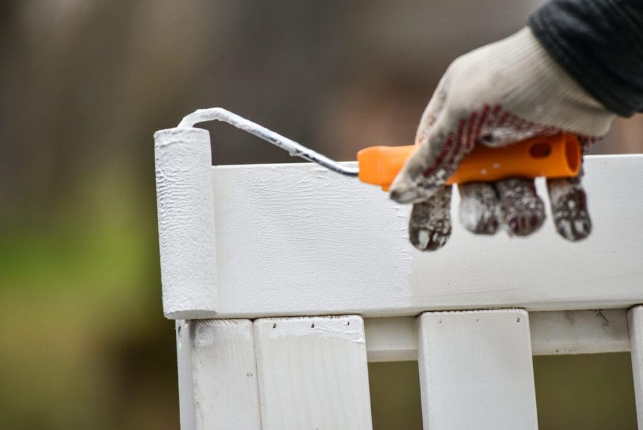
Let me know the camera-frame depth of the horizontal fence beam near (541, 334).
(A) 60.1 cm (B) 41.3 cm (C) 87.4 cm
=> (C)
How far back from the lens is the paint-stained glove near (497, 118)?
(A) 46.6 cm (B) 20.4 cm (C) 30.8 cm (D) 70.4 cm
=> (D)
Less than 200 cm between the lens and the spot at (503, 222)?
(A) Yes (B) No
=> (A)
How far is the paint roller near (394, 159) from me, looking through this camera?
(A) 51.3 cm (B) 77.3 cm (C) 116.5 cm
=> (B)
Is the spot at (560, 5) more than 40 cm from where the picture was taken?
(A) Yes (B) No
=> (A)
